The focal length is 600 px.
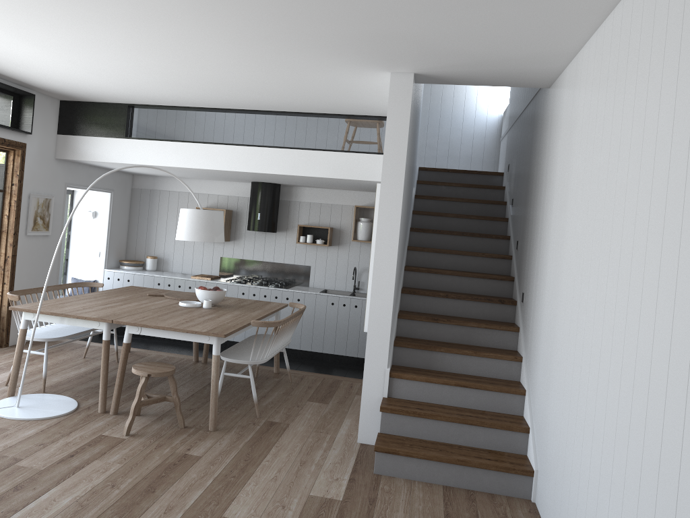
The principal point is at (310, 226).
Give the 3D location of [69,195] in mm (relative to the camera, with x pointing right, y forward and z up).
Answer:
(-3422, 8430, 440)

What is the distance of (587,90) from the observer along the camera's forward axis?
3.38m

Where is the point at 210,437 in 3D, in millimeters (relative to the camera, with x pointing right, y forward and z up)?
(-736, 4410, -1556)

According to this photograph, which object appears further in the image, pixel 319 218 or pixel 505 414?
pixel 319 218

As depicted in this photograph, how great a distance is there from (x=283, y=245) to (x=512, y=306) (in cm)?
397

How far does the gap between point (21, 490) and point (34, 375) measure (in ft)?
7.95

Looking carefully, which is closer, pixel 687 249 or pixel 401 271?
pixel 687 249

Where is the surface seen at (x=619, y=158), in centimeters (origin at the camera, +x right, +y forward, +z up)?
(139, 268, 31)

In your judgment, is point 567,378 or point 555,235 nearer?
point 567,378

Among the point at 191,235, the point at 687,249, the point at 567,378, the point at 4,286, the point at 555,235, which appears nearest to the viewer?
the point at 687,249

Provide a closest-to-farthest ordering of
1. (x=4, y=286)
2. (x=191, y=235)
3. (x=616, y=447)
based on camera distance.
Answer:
(x=616, y=447) → (x=191, y=235) → (x=4, y=286)

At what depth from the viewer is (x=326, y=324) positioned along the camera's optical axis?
25.5 ft

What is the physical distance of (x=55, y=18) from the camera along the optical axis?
3.95 m

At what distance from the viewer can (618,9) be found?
2908mm

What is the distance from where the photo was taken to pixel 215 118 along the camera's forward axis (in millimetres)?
6777

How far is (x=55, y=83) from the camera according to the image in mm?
6134

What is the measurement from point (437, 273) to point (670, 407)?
3635mm

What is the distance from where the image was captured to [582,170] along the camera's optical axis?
3.34 metres

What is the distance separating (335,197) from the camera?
329 inches

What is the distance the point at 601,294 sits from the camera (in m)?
2.77

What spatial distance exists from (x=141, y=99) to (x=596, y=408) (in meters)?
5.49

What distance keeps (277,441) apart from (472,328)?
1.84 m

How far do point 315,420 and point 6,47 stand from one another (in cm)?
398
